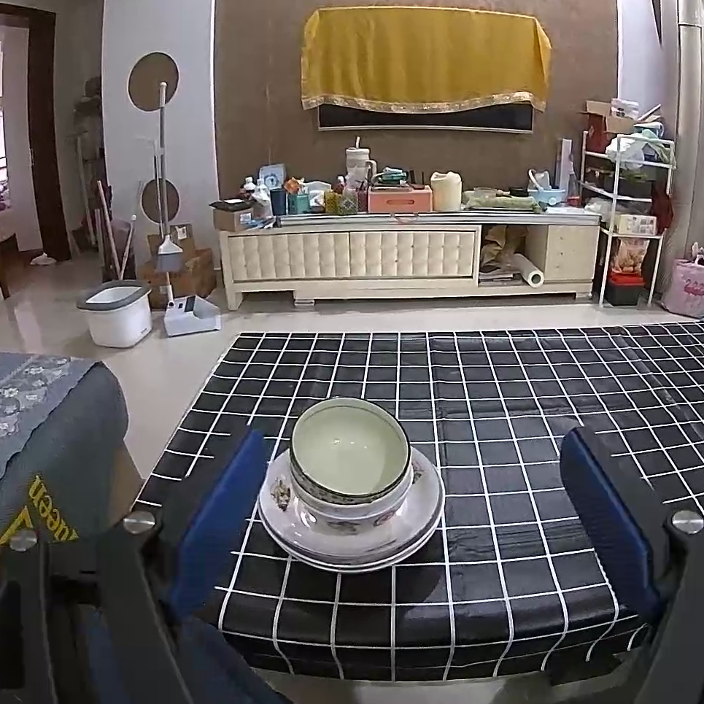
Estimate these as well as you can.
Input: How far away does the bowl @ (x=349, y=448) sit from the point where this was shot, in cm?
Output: 37.2 cm
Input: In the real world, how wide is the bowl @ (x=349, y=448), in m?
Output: 0.102 m
